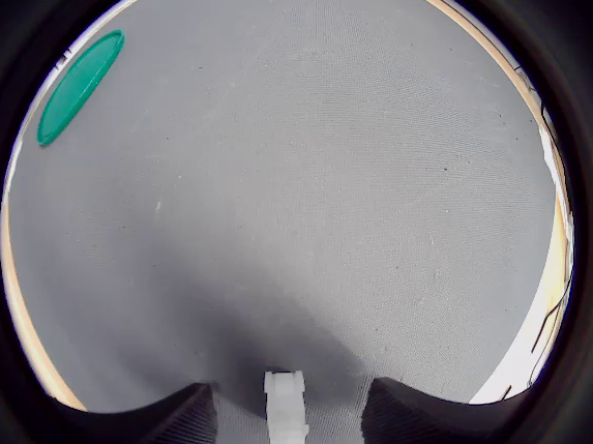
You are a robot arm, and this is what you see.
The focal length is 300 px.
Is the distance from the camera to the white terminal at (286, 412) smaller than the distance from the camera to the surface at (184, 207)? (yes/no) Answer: Yes
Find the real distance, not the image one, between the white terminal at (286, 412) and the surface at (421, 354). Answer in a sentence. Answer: The straight-line distance between the white terminal at (286, 412) and the surface at (421, 354) is 0.053 meters.
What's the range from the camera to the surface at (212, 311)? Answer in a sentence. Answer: The surface at (212, 311) lies at roughly 0.081 meters from the camera.
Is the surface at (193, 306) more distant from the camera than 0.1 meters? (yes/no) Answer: No
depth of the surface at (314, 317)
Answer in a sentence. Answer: The picture puts the surface at (314, 317) at a depth of 0.083 meters.
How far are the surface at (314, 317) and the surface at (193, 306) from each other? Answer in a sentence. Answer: A string stretched from the surface at (314, 317) to the surface at (193, 306) would measure 0.036 meters.
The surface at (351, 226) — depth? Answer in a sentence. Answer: From where the picture was taken, the surface at (351, 226) is about 0.085 meters away.
